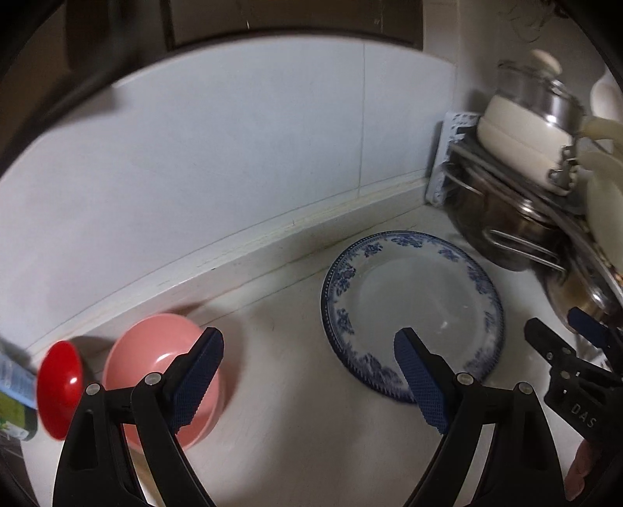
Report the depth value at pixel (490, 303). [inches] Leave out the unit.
8.5

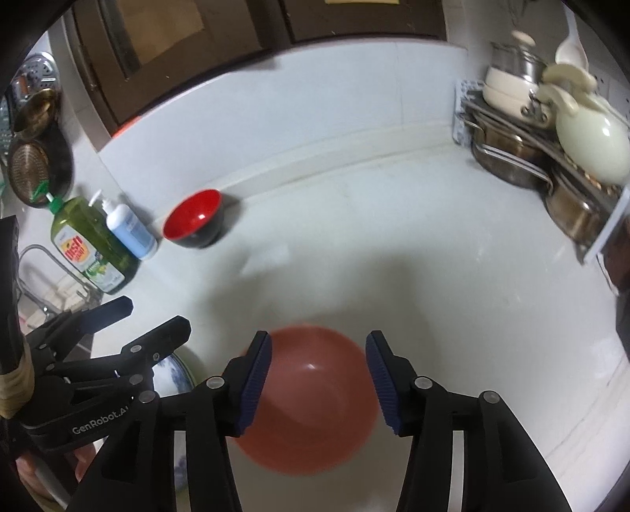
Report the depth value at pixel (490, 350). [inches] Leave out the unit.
8.0

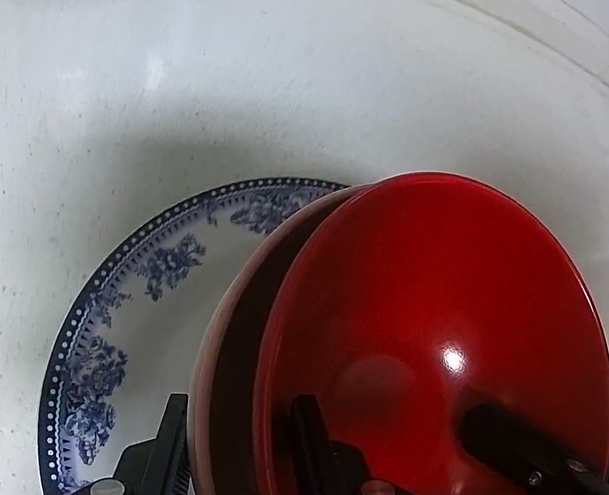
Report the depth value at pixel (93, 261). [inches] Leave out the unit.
6.9

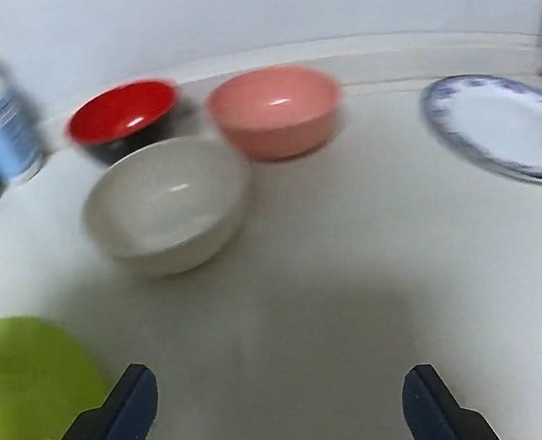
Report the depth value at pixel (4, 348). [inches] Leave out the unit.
10.0

